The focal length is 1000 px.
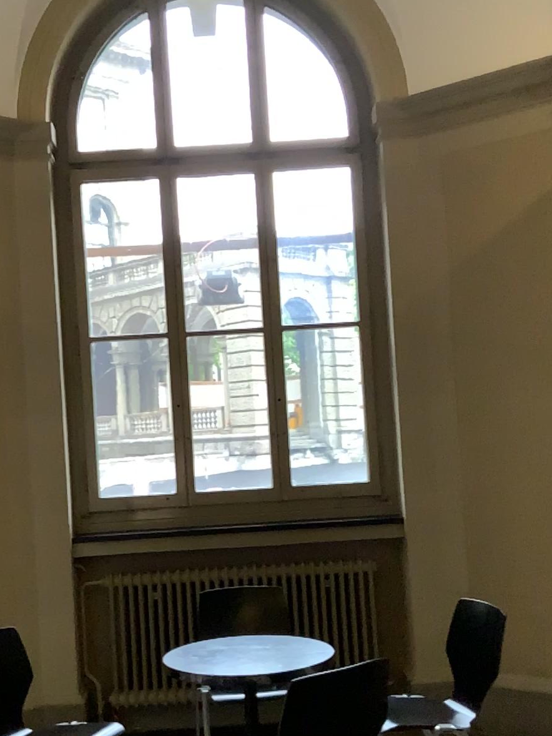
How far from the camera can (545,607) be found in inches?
190

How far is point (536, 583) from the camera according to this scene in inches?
192

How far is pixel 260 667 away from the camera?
357 centimetres

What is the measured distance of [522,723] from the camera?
15.6 feet

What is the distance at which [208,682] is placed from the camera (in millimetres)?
3542
